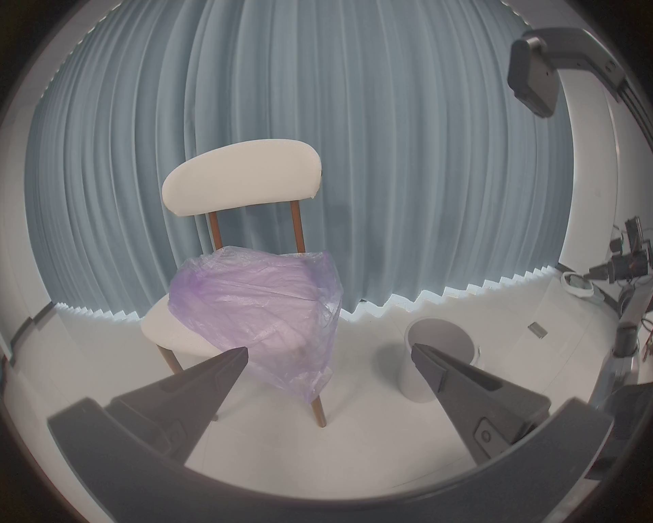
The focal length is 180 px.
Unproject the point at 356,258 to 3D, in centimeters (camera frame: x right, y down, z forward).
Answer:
(13.9, -1.4, 79.4)

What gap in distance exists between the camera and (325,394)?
0.54 m

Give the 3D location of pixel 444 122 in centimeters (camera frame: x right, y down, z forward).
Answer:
(54.5, -64.4, 58.5)

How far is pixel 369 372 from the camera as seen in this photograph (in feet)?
2.00

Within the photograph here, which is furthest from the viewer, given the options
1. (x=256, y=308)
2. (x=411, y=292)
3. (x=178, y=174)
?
(x=411, y=292)

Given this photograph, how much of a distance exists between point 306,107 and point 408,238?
2.429ft

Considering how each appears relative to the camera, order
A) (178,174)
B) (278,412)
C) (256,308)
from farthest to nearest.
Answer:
(278,412)
(178,174)
(256,308)

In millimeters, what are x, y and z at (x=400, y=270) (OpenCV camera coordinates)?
(406, 48, 923)

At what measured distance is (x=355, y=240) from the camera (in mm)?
737

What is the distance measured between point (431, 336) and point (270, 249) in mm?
726

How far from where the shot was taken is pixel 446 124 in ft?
1.95

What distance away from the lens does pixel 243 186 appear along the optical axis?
18.22 inches

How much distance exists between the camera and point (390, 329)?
808mm

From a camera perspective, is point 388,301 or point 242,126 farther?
point 388,301

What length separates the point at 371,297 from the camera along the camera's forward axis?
94.2 cm

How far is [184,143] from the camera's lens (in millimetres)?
467

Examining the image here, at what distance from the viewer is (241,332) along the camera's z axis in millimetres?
264

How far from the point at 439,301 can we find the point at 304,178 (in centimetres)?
101.6

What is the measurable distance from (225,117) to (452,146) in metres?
1.02

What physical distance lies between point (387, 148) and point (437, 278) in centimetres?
75.9

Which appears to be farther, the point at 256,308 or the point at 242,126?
the point at 242,126

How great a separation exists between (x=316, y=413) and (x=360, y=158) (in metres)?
0.89

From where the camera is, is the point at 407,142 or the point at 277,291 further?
the point at 407,142
